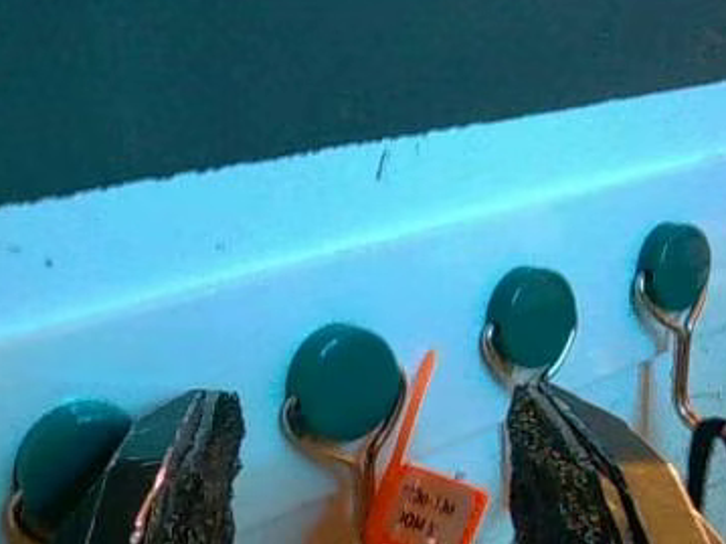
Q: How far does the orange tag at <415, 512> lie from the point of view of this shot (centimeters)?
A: 10.5 centimeters
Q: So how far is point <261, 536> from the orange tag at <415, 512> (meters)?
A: 0.020 meters
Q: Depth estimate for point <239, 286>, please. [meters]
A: 0.098 meters
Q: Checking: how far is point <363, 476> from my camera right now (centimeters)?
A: 11.0 centimeters
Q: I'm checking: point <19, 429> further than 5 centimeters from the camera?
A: yes
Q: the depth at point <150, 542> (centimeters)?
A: 7.2 centimeters
